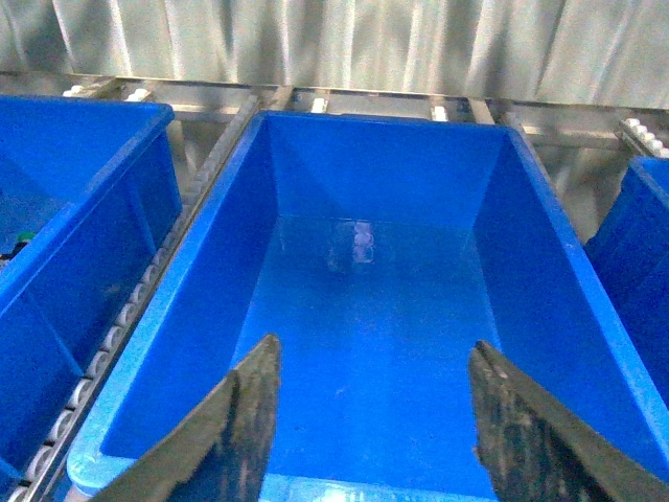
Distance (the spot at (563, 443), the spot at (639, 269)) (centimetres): 51
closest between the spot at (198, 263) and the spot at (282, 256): spot at (198, 263)
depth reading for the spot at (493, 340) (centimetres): 51
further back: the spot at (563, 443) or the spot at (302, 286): spot at (302, 286)
